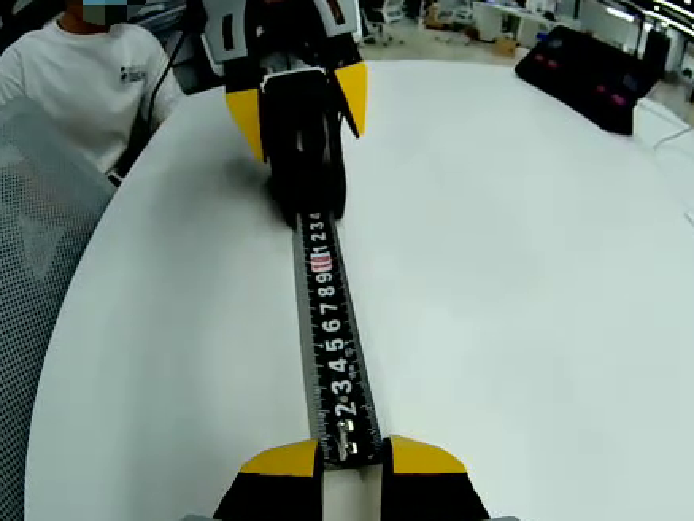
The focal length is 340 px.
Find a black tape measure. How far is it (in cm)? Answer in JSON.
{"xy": [347, 432], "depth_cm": 11.7}
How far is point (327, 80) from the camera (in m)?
0.184
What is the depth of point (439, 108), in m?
0.336
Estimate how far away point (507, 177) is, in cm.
23.9
